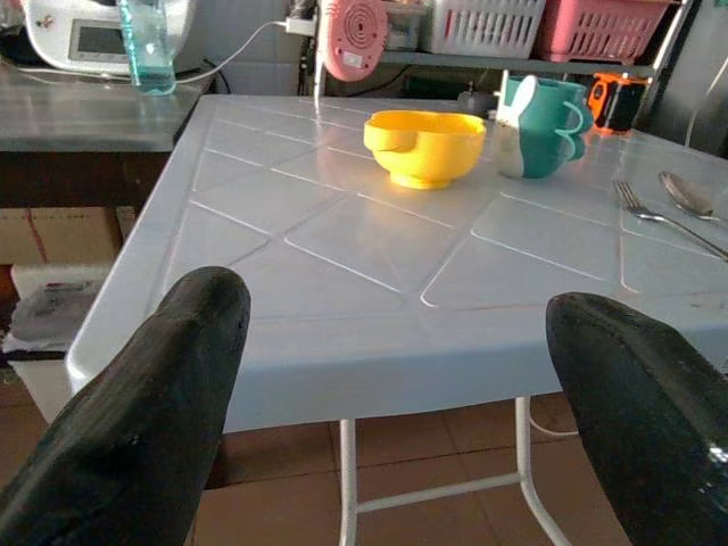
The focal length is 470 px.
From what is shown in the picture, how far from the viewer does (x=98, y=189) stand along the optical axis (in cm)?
57.4

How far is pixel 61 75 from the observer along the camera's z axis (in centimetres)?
85.3

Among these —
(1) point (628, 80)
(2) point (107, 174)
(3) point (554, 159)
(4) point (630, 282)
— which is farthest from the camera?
(1) point (628, 80)

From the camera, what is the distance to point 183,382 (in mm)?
66

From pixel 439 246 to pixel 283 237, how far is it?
0.356ft

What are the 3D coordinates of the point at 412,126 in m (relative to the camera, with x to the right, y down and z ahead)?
(0.044, -0.146, 0.462)

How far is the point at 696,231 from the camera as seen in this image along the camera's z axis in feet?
1.280

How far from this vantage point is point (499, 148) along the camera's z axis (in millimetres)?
476

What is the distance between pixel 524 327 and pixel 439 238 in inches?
4.40

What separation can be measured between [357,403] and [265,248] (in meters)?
0.127

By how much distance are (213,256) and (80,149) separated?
363 mm

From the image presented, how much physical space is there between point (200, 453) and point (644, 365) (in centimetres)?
7.1

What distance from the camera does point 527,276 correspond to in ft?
0.959

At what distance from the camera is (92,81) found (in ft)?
2.716

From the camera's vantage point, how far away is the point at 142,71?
73.0 centimetres

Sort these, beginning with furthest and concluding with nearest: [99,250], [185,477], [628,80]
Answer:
[99,250] > [628,80] > [185,477]

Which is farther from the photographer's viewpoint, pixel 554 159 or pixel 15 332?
pixel 15 332

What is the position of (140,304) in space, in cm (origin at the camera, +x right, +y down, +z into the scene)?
(-11.7, 1.6, 23.7)

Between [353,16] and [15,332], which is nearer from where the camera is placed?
[353,16]

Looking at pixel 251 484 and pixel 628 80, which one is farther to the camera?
pixel 251 484

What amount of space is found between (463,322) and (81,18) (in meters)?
0.943

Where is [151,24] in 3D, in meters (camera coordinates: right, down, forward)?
(-0.331, -0.380, 0.700)

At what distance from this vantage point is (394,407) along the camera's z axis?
23.2cm
